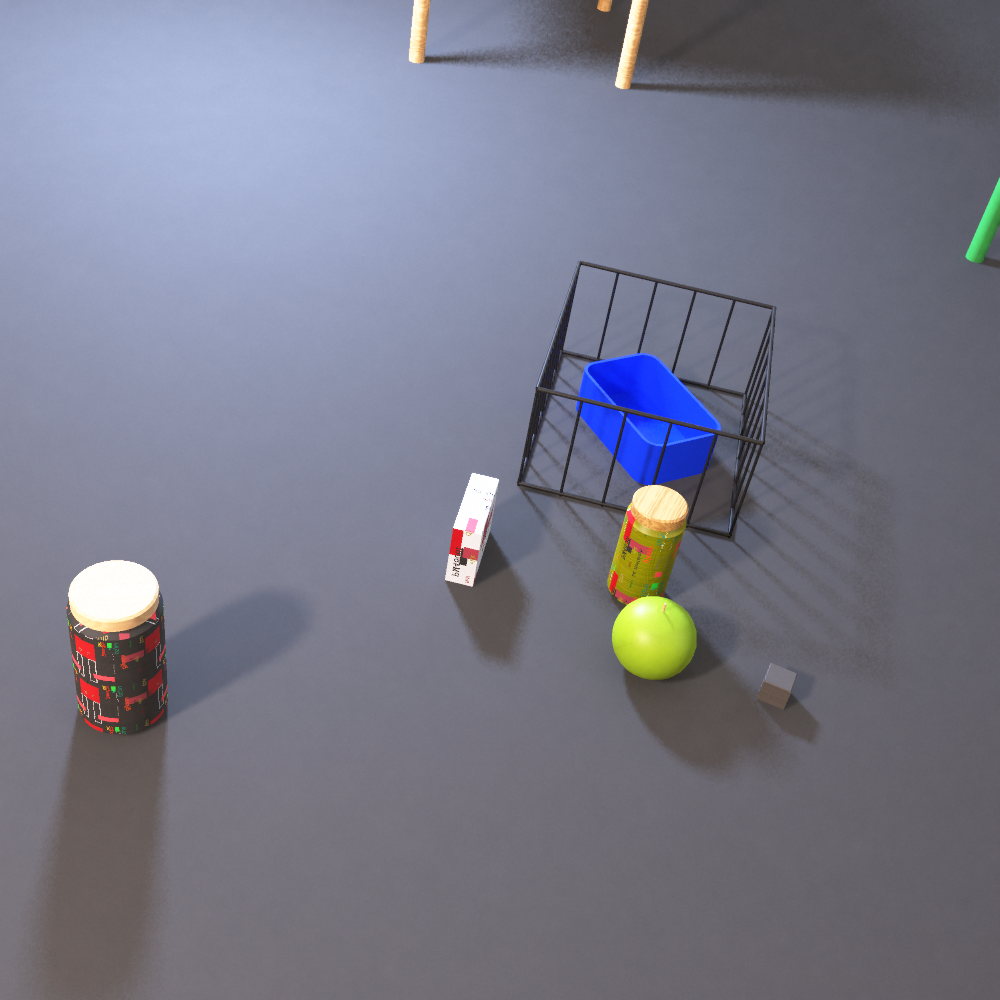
Between the jar at (648, 544) and the spot at (601, 432), which is further from where the shot was taken?
[a] the spot at (601, 432)
[b] the jar at (648, 544)
a

Estimate how far from the lens the bin at (652, 396) is.
[a] 1.58 metres
[b] 2.50 metres
a

Which of these is closer to the viewer: the spot at (809, 469) or the block at (777, 686)?
[a] the spot at (809, 469)
[b] the block at (777, 686)
b

For the spot at (828, 109) and the spot at (712, 554), how much farther from the camera is the first?
[a] 0.39 metres
[b] 0.62 metres
[c] 0.99 metres
[d] 1.58 metres
c

Camera distance of the spot at (134, 716)?
[a] 1.09 metres
[b] 0.57 metres
[c] 2.08 metres
[d] 3.96 metres
a

